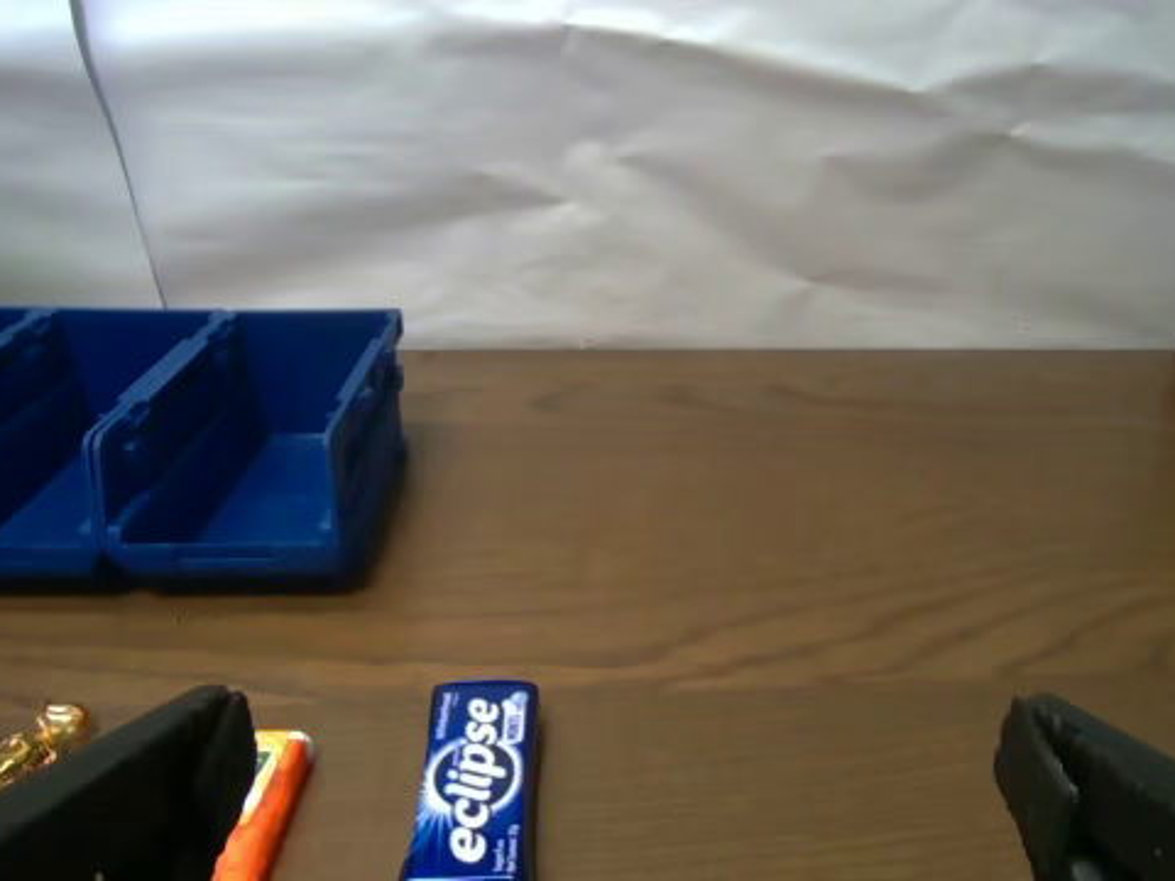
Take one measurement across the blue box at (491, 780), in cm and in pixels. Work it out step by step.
True size ≈ 3.6 cm
Edges: (422, 779), (534, 782)
Size in the image = √((534 − 422)² + (782 − 779)²) = 112 px
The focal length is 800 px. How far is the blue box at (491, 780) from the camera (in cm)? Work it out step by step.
Depth = focal length × true size / size in the image = 800 × 3.6 / 112 = 25.7 cm
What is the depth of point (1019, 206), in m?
0.59
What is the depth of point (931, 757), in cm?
29.9
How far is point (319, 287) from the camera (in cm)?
57.3
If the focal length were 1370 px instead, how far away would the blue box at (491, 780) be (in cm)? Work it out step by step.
Depth = focal length × true size / size in the image = 1370 × 3.6 / 112 = 44.0 cm
